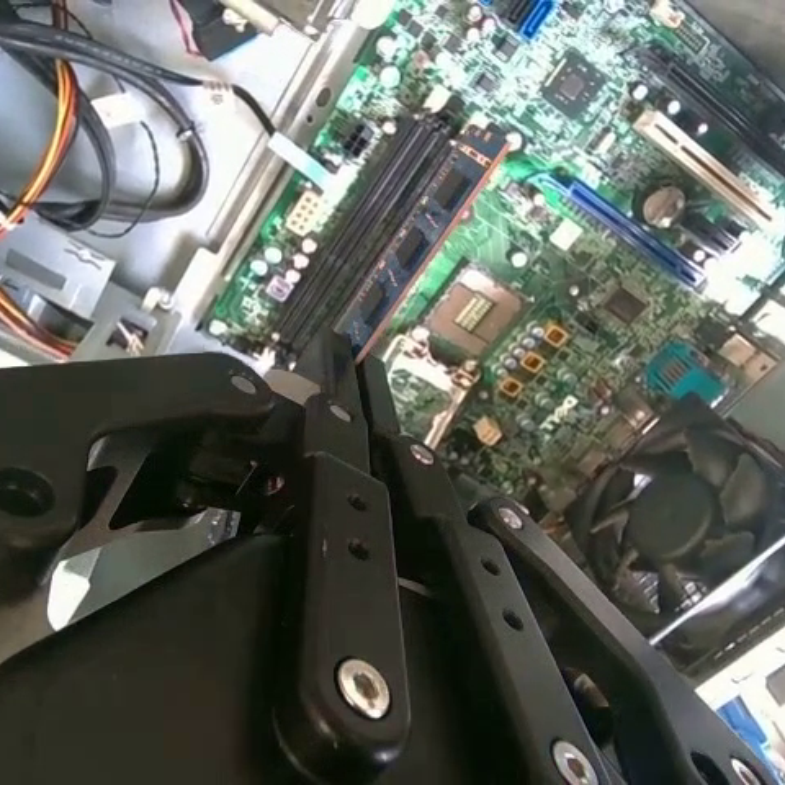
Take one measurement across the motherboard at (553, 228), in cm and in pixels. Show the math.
Physical size ~ 24.7 cm
Endpoints: (335, 108), (756, 341)
Size in the image = sqrt((756 - 335)**2 + (341 - 108)**2) = 481 px
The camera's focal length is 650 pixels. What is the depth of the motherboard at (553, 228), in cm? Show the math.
Distance = focal length * physical size / size in the image = 650 * 24.7 / 481 = 33.4 cm
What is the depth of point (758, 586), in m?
0.256
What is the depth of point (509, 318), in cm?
34.6
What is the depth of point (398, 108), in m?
0.296
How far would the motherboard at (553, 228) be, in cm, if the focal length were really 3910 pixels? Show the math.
Distance = focal length * physical size / size in the image = 3910 * 24.7 / 481 = 200.8 cm
